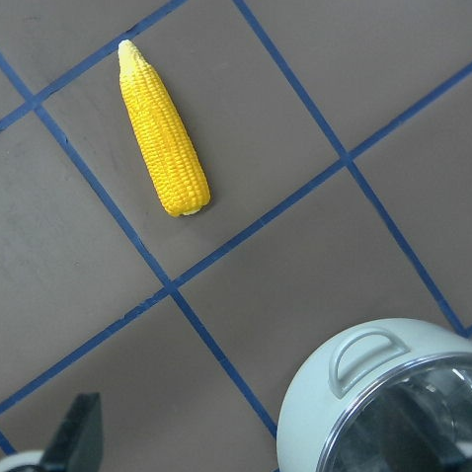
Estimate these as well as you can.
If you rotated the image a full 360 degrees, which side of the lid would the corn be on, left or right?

Left.

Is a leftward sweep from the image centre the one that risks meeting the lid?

No.

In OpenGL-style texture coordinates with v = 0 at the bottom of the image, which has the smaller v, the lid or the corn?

The lid.

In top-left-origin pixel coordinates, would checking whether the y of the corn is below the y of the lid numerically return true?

Yes.

